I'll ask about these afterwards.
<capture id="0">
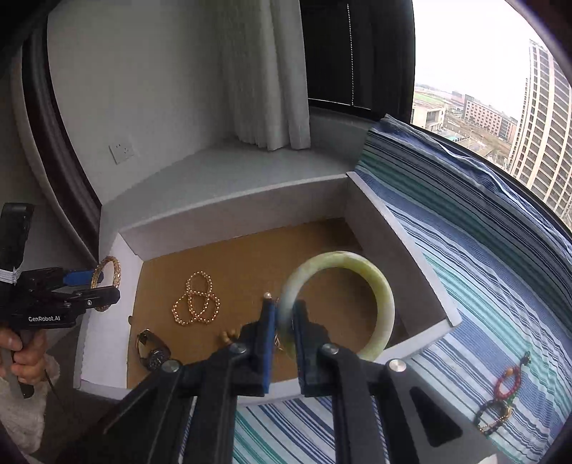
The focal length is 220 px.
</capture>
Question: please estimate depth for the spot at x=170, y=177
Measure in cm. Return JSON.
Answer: {"result_cm": 69.2}

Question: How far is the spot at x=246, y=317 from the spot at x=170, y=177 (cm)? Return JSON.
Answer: {"result_cm": 62.9}

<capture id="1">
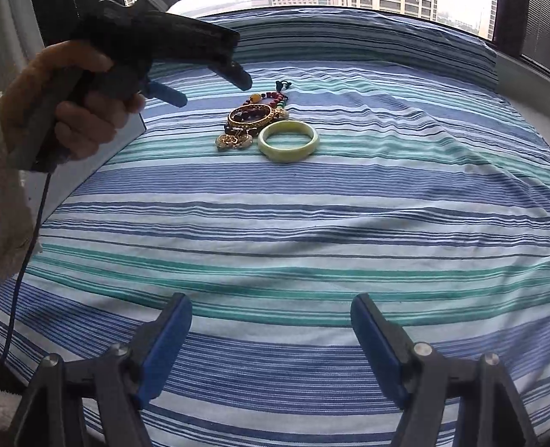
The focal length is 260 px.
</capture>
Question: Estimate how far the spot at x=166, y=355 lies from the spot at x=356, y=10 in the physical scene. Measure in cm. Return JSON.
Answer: {"result_cm": 75.3}

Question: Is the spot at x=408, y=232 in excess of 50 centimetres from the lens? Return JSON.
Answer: {"result": false}

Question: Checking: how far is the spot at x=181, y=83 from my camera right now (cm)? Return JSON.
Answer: {"result_cm": 52.1}

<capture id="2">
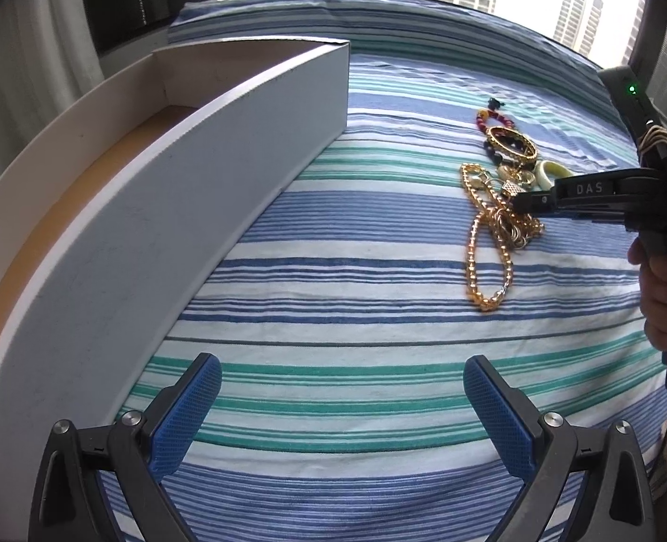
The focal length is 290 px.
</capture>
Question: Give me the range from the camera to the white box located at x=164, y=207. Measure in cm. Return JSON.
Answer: {"result_cm": 12.7}

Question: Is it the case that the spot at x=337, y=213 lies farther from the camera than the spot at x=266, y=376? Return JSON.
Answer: {"result": true}

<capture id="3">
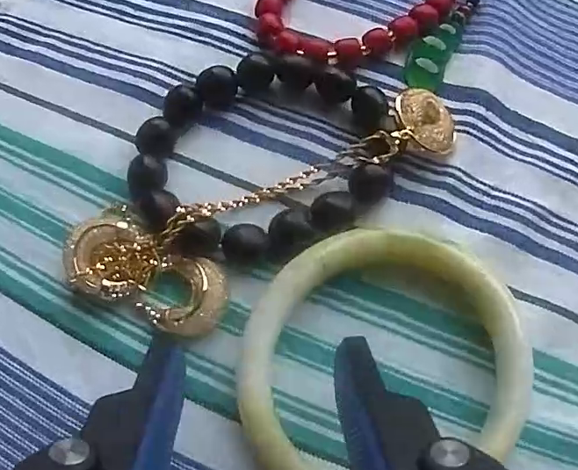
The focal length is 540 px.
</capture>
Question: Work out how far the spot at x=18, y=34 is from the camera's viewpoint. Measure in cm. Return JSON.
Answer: {"result_cm": 17.8}

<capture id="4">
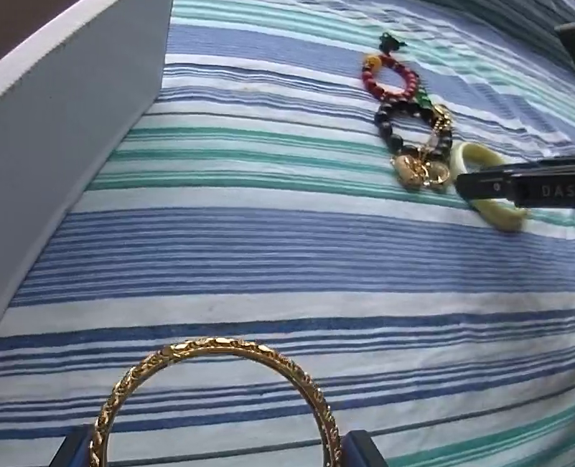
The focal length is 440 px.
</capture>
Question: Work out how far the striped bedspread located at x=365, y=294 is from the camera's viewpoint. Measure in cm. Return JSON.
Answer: {"result_cm": 23.3}

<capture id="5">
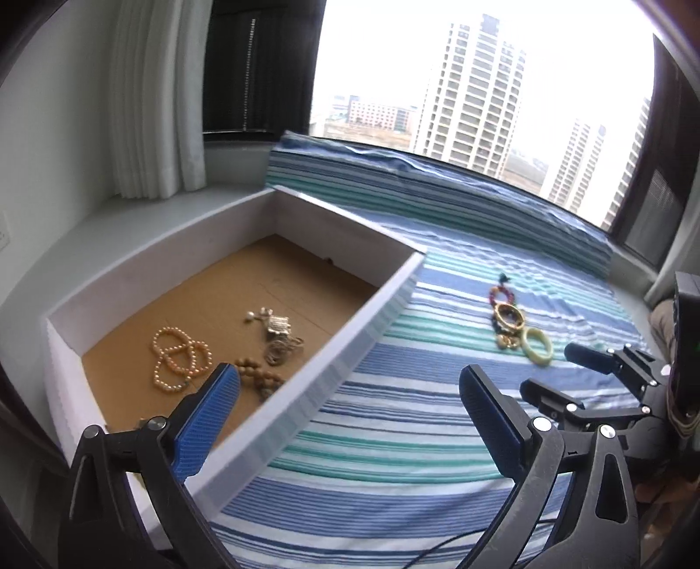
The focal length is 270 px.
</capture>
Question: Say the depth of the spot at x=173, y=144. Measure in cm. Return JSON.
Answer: {"result_cm": 55.1}

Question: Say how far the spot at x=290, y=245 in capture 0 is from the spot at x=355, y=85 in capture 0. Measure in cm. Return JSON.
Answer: {"result_cm": 60.9}

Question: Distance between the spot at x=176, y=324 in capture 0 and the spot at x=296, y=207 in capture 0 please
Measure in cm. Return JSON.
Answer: {"result_cm": 29.4}

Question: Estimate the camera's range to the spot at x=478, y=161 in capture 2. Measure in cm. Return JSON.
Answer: {"result_cm": 25.9}

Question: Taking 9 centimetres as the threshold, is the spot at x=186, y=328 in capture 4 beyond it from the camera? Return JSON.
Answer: {"result": true}

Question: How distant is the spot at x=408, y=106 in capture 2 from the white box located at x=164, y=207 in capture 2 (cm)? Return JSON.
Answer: {"result_cm": 31.4}

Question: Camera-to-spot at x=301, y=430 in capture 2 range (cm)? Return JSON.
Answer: {"result_cm": 13.7}

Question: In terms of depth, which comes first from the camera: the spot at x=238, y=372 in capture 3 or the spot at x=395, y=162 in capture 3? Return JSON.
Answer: {"result": "spot at x=238, y=372 in capture 3"}

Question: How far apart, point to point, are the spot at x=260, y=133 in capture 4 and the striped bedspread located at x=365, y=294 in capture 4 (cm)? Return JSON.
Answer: {"result_cm": 12.2}

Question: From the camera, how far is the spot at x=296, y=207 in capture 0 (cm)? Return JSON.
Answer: {"result_cm": 40.2}

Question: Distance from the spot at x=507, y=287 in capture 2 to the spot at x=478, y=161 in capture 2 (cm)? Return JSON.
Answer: {"result_cm": 15.0}

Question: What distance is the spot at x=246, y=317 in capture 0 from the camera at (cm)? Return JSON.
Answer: {"result_cm": 31.2}

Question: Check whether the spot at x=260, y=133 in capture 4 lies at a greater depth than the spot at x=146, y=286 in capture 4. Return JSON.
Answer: {"result": true}

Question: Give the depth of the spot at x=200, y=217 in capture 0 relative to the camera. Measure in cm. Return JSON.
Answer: {"result_cm": 37.0}

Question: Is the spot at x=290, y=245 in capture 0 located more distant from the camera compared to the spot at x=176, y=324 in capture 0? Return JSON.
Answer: {"result": true}

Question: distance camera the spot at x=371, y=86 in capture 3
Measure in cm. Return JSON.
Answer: {"result_cm": 15.7}

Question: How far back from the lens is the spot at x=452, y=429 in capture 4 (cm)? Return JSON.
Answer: {"result_cm": 20.3}

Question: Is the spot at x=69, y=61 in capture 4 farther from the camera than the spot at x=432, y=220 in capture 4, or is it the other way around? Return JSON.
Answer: {"result": "spot at x=432, y=220 in capture 4"}

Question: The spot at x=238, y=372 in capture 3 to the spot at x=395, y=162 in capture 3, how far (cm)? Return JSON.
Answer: {"result_cm": 7.5}

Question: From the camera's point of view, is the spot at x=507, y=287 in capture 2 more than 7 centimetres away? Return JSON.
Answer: {"result": true}

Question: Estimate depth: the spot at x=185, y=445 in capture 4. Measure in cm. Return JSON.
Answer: {"result_cm": 16.0}

